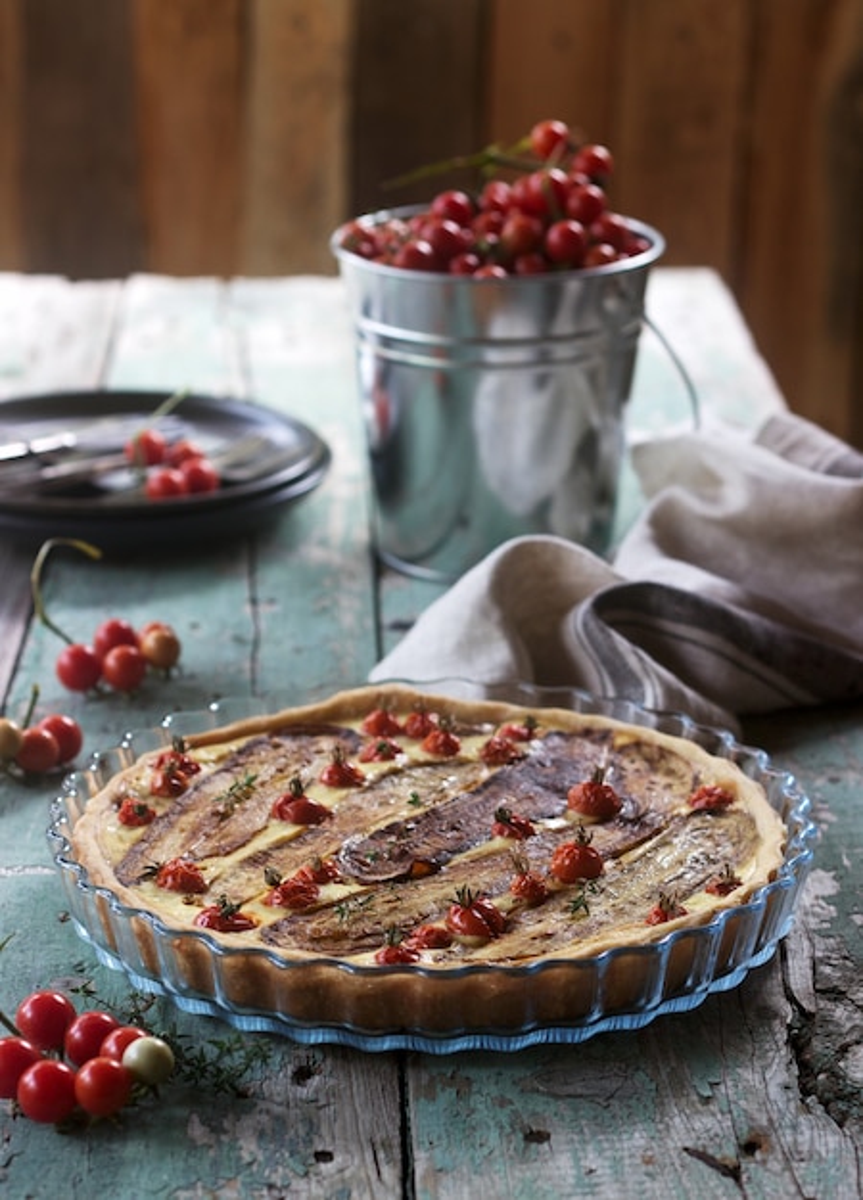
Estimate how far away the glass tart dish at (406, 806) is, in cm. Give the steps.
Opposite edges: (62, 883), (812, 840)
Real size ~ 25.9 cm
Apparent size = sqrt((812 - 62)**2 + (883 - 840)**2) = 751 px
Focal length ~ 2610 px
Distance from the camera = focal length * real size / apparent size = 2610 * 25.9 / 751 = 90.0 cm
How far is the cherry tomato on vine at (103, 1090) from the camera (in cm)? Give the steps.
Opposite edges: (103, 1056), (103, 1118)
Real size ~ 2.0 cm
Apparent size = 1118 - 1056 = 62 px
Distance from the camera = focal length * real size / apparent size = 2610 * 2.0 / 62 = 84.2 cm
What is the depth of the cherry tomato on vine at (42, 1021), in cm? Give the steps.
Opposite edges: (60, 993), (35, 1047)
Real size ~ 2.0 cm
Apparent size = sqrt((60 - 35)**2 + (1047 - 993)**2) = 60 px
Distance from the camera = focal length * real size / apparent size = 2610 * 2.0 / 60 = 87.0 cm
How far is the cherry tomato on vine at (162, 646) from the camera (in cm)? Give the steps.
Opposite edges: (160, 621), (160, 671)
Real size ~ 2.3 cm
Apparent size = 671 - 621 = 50 px
Distance from the camera = focal length * real size / apparent size = 2610 * 2.3 / 50 = 120.1 cm
